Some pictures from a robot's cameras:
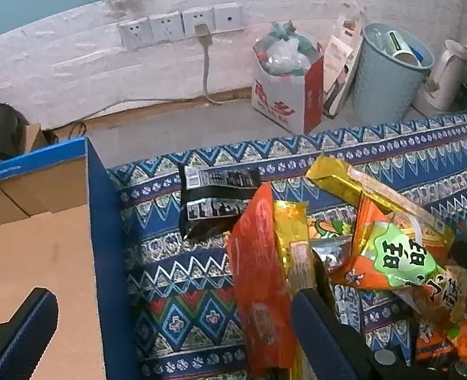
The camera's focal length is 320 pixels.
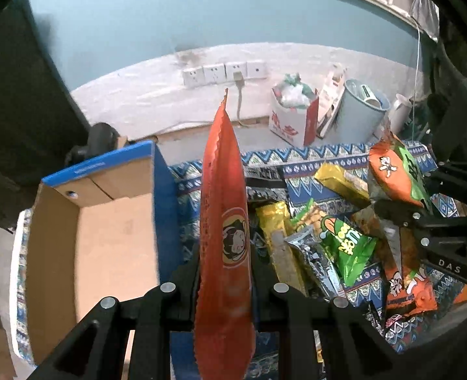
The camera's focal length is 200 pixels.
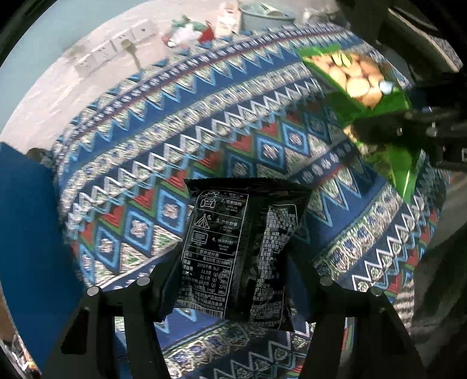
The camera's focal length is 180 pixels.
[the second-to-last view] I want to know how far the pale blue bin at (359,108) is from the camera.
62.4 cm
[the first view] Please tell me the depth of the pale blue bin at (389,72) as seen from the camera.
72.8 cm
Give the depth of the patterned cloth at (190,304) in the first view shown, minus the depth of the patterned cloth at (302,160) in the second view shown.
-4.2 cm
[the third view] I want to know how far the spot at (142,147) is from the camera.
16.5 cm
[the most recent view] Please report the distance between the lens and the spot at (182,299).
9.2 cm
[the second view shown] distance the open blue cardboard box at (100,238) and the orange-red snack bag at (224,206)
29.0 cm
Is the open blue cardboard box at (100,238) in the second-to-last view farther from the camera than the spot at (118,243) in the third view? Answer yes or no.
Yes
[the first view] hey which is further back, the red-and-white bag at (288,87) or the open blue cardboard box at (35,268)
The red-and-white bag
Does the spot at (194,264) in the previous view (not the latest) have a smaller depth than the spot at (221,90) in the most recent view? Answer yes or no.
Yes
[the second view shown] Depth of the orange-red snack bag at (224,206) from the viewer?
8.6 cm
